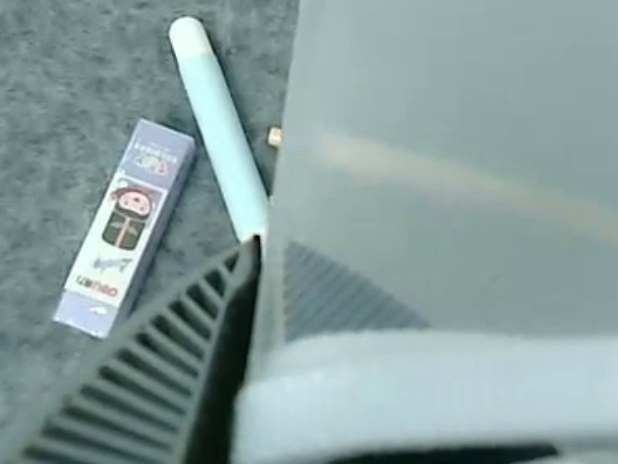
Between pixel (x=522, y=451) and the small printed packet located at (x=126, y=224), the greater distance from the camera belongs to the small printed packet located at (x=126, y=224).
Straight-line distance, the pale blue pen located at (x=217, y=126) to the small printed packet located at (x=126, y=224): 37 mm.
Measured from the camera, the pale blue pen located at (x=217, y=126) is 209 mm away.
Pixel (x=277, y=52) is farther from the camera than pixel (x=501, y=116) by 42 mm.
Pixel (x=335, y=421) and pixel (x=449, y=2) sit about 126 mm from each other.
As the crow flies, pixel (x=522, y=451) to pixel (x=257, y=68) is 161 mm.
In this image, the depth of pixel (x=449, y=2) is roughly 175 mm.
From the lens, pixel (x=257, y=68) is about 213 mm away.
